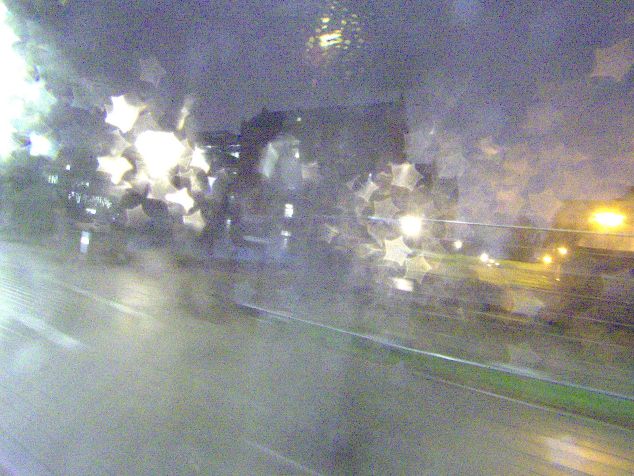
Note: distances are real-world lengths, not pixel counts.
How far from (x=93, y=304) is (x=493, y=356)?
7.20m

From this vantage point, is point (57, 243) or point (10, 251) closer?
point (10, 251)

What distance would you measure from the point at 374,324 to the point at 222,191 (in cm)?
5370

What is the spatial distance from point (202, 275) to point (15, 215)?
12036mm

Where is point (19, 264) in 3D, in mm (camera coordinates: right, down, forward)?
(-9321, 794, 11688)

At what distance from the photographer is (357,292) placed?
14.6 meters

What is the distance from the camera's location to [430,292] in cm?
1415

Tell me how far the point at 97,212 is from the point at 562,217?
75.7m

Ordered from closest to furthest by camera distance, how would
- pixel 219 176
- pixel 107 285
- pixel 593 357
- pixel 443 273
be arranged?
pixel 593 357
pixel 107 285
pixel 443 273
pixel 219 176

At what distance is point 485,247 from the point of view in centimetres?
528

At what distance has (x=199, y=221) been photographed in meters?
59.6

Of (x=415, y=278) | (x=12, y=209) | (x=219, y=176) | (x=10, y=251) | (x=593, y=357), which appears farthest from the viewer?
(x=219, y=176)

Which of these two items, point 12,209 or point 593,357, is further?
point 12,209

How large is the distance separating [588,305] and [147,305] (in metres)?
11.9

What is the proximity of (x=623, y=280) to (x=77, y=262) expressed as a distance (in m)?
18.1

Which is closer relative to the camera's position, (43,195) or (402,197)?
(402,197)

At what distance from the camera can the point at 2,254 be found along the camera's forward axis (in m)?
14.3

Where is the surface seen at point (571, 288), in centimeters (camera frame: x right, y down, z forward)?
(738, 141, 1182)

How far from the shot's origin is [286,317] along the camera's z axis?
8.12m

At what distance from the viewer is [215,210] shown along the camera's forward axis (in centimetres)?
5838

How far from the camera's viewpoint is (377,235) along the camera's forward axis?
47.6 ft

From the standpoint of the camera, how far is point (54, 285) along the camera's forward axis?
8.60m

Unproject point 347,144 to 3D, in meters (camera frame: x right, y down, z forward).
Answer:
(0.17, -0.50, 2.22)
